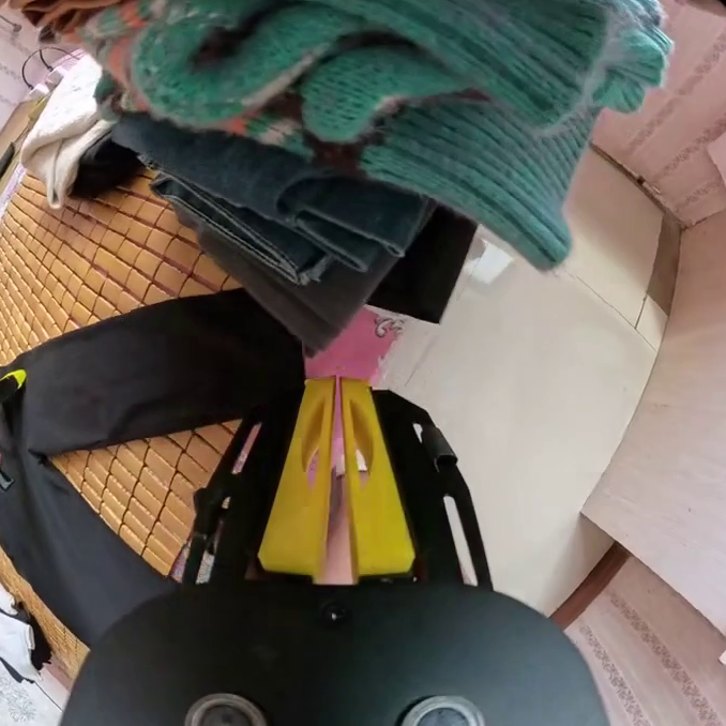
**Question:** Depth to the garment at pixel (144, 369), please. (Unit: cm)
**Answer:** 22.5 cm

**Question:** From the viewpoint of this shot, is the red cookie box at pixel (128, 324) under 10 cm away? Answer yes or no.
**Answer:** I'd need a view that shows the red cookie box, and this one doesn't.

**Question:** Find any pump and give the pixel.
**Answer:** This photo doesn't show any pump.

